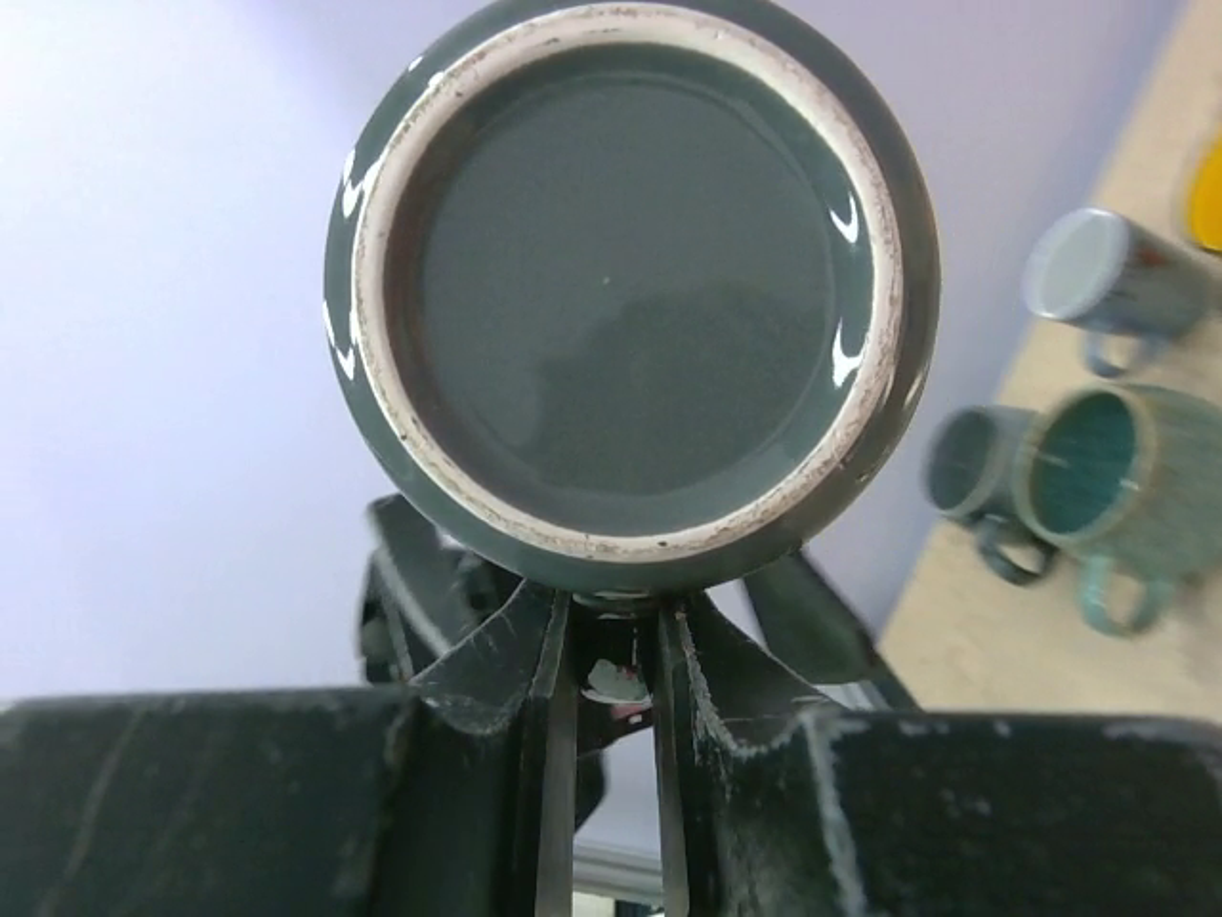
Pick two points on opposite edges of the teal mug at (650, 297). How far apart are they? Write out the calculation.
Actual size ≈ 7.7 cm
Edge pixels: (325, 297), (936, 297)
Apparent size = 936 - 325 = 611 px
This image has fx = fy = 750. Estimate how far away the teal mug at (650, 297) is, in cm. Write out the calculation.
Depth = focal length · actual size / apparent size = 750 · 7.7 / 611 = 9.5 cm
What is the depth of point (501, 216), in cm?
9.8
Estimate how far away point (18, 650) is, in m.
0.674
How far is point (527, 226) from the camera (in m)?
0.098
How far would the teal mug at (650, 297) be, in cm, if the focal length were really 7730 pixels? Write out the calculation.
Depth = focal length · actual size / apparent size = 7730 · 7.7 / 611 = 97.4 cm
